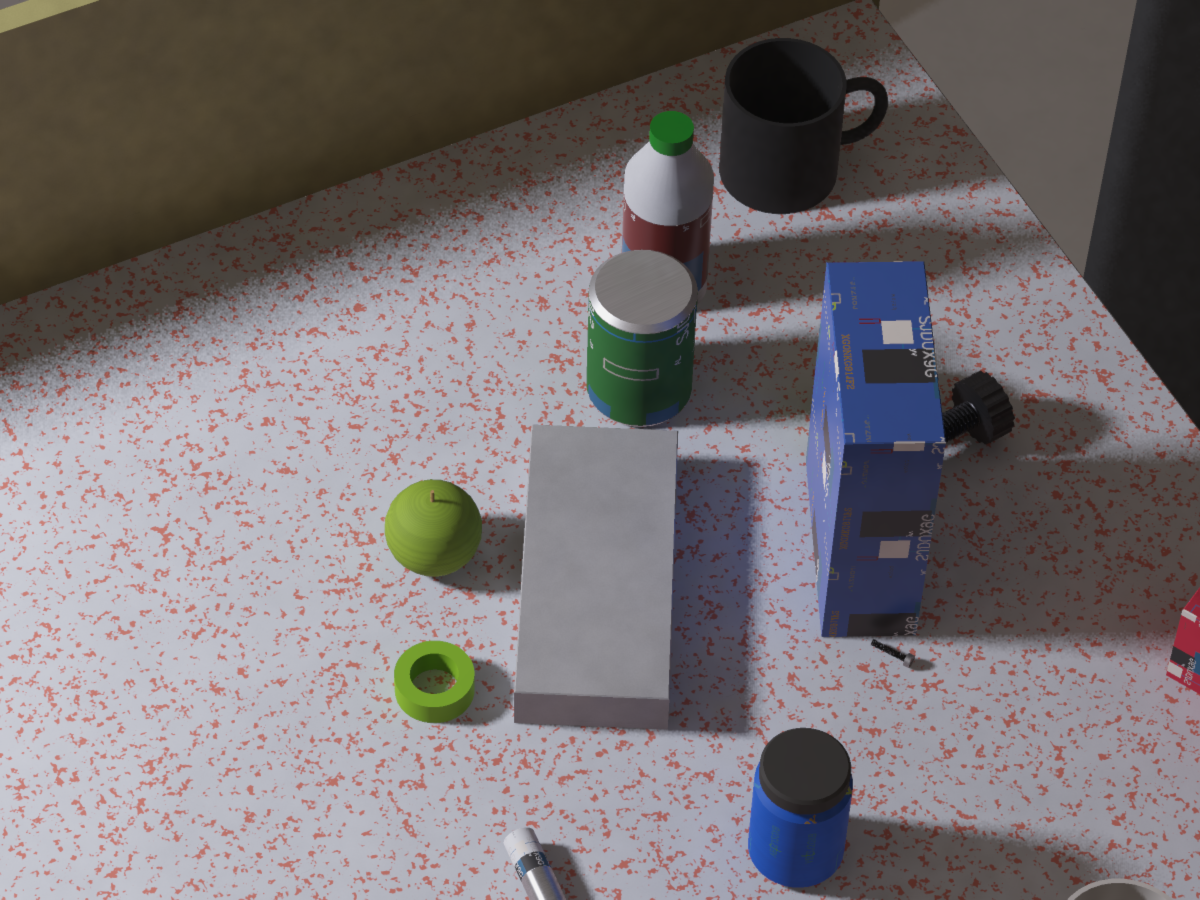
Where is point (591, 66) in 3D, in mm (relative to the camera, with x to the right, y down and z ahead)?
(-6, -285, 2669)

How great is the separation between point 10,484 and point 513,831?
1.479 ft

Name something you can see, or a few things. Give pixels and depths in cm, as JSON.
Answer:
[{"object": "jar", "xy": [800, 807], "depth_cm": 219.9}, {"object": "bolt", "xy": [979, 409], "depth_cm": 247.2}]

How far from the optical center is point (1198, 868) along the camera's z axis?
2291 mm

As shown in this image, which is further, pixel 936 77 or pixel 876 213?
pixel 936 77

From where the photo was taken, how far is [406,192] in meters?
2.629

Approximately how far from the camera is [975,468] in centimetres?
248.4

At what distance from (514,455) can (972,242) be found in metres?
0.386

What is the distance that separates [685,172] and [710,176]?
0.028m

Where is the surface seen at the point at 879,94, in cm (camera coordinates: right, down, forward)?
(20.3, -25.8, 260.5)

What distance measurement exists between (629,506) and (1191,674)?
0.388m

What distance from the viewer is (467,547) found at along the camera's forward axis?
2388 millimetres

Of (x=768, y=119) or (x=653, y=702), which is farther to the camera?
(x=768, y=119)

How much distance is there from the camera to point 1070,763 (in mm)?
2337

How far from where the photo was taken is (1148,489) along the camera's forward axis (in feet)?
8.122

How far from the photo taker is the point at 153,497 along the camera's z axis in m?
2.455

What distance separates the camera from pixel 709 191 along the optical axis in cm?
248.2

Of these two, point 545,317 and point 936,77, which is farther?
point 936,77
